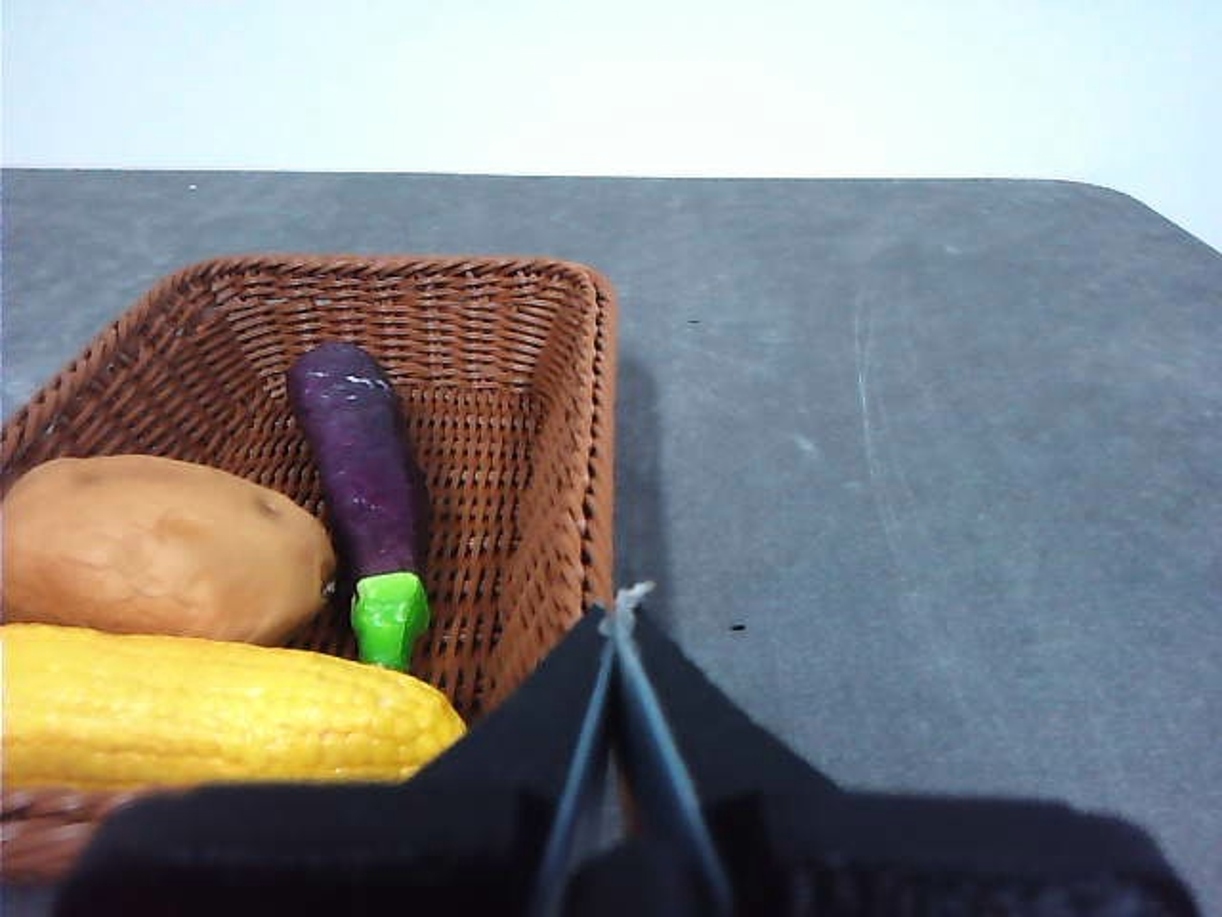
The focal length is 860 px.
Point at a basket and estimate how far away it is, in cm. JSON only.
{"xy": [518, 344], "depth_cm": 39.8}
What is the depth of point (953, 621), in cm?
29.9
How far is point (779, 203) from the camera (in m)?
0.671
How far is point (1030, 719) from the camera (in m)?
0.266
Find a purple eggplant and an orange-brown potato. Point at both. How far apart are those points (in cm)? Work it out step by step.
Purple eggplant: at (361, 469), depth: about 28.6 cm
Orange-brown potato: at (153, 549), depth: about 22.4 cm
Difference in the image plane: about 4.0 cm
Depth difference = 28.6 - 22.4 = 6.2 cm
Straight-line distance = sqrt(difference in the image plane^2 + depth difference^2) = sqrt(4.0^2 + 6.2^2) = 7.4 cm
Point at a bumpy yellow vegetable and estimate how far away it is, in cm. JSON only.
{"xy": [210, 713], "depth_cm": 19.8}
